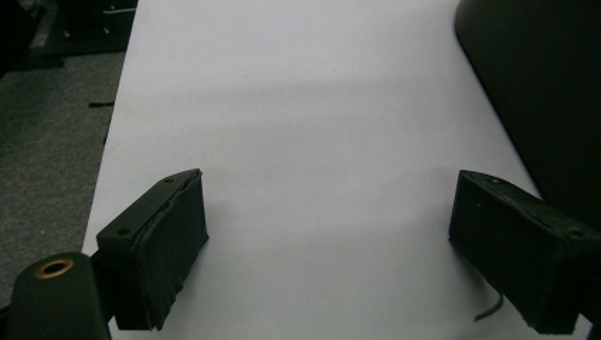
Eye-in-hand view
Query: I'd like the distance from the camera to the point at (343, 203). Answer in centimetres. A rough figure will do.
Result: 15cm
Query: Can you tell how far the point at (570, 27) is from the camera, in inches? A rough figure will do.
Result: 5in
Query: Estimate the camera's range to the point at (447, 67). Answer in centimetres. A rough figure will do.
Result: 19cm
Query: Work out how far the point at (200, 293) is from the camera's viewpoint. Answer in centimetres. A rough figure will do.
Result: 13cm
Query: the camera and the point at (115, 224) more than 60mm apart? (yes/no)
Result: Yes
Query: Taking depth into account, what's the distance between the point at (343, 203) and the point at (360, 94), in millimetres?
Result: 71mm
